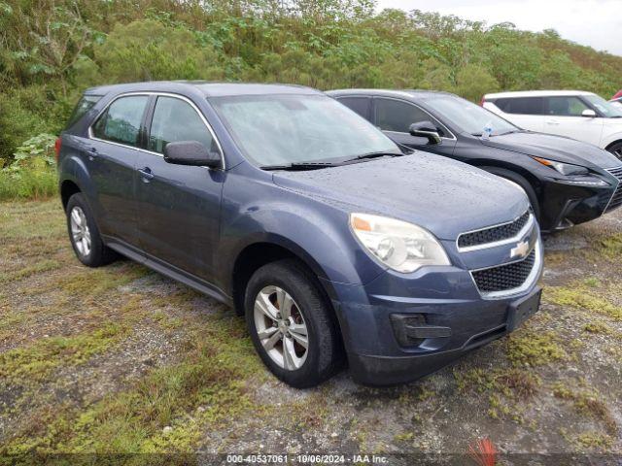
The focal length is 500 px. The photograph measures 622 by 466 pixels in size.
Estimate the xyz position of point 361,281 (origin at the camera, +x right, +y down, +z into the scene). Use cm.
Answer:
(24, 23, 242)

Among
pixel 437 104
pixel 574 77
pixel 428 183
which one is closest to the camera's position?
pixel 428 183

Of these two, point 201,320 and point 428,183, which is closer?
point 428,183

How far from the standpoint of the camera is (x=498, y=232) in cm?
271

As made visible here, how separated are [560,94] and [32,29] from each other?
11961mm

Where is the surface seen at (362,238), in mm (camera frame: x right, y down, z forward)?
(256, 26, 2480)

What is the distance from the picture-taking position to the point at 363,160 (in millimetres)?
3402

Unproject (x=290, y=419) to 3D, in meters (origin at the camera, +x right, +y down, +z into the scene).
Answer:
(-0.11, 0.99, 2.67)

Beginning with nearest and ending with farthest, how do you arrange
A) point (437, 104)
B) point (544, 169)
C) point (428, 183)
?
point (428, 183) → point (544, 169) → point (437, 104)

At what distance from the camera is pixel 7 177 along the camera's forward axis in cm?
813

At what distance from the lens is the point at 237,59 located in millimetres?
13812

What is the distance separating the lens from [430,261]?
2459 millimetres

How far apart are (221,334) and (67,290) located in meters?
1.68

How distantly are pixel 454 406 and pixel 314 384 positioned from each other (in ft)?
2.53

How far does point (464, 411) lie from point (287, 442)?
0.97 m

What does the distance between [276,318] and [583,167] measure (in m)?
3.83

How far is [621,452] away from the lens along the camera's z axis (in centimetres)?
241

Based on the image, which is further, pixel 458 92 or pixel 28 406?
pixel 458 92

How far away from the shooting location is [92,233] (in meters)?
4.61

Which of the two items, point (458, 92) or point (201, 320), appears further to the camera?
point (458, 92)

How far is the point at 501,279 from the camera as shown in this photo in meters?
2.64

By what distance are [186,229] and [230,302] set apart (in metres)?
0.59

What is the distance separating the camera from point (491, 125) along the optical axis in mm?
6020
